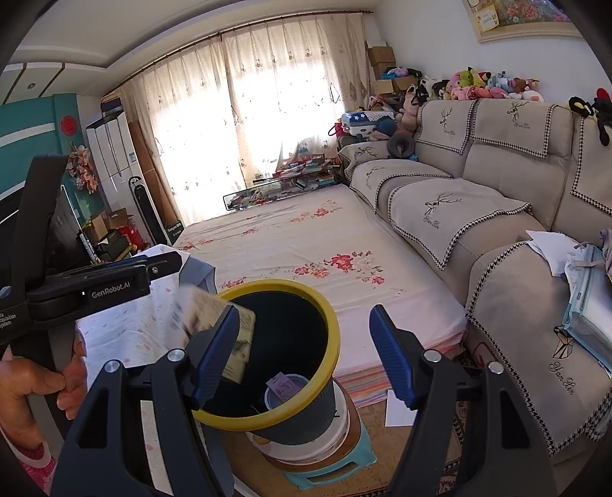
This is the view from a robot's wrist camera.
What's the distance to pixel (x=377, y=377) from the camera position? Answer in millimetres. About 673 millimetres
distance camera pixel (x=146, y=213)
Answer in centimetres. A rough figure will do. About 206 centimetres
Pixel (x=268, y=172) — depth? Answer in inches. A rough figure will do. About 105 inches
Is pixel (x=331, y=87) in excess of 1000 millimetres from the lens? Yes
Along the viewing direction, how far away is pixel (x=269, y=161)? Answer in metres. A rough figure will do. About 2.61 metres
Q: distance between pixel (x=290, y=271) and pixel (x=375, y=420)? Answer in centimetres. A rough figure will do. About 83 centimetres
